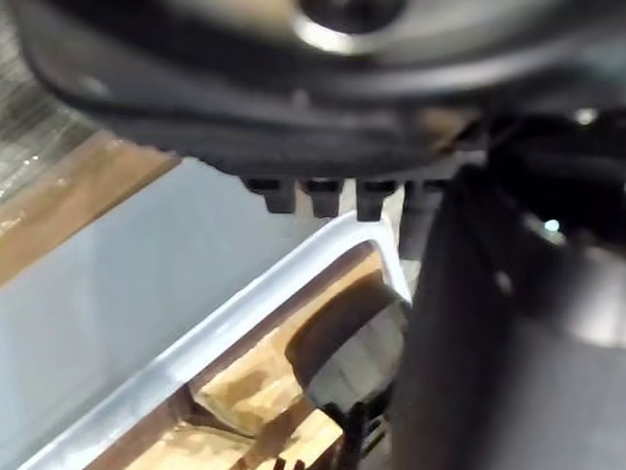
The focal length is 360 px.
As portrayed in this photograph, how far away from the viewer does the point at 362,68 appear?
0.045 m

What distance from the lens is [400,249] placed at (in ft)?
0.393

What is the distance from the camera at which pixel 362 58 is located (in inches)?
1.77

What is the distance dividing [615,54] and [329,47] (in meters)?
0.035

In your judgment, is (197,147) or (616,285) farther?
(197,147)

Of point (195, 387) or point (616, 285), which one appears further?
point (195, 387)

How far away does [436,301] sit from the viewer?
0.060 m

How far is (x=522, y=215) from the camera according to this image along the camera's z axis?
0.046 metres

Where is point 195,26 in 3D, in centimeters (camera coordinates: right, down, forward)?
(-1.4, -2.4, 4.5)

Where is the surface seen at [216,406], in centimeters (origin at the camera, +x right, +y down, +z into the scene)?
(-8.5, 15.5, 34.1)

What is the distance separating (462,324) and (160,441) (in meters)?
0.369

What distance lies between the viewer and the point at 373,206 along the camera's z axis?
12.3cm

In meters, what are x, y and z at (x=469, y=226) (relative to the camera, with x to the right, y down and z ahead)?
(0.023, -0.001, 0.053)

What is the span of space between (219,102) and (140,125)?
0.63 inches

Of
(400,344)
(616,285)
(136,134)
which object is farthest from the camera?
(400,344)

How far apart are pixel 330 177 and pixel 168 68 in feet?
0.125

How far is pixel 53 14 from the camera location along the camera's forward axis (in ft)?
0.149

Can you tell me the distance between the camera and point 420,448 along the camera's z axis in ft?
0.217

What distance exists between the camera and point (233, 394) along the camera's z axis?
34.1 cm

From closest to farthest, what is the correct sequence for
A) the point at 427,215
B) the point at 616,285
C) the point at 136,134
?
the point at 616,285
the point at 136,134
the point at 427,215

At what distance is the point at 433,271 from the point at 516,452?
0.093ft

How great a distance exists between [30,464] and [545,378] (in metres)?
0.387
